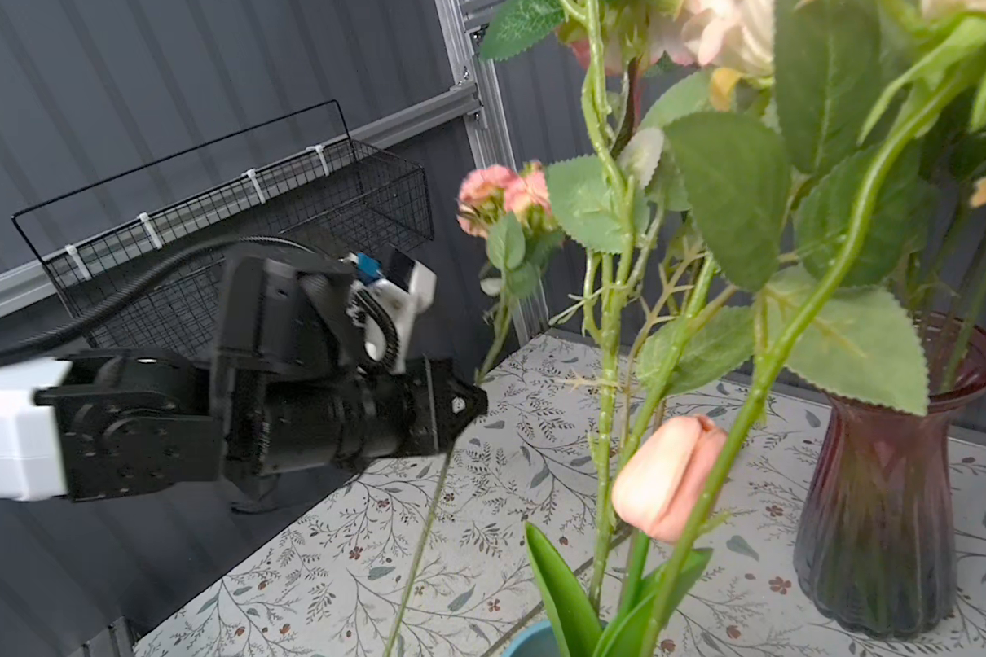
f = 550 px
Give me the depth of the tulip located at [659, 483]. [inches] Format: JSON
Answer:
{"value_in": 7.7}
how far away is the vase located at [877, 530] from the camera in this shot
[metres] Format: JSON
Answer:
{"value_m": 0.363}
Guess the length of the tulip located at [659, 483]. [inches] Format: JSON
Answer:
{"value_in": 1.7}
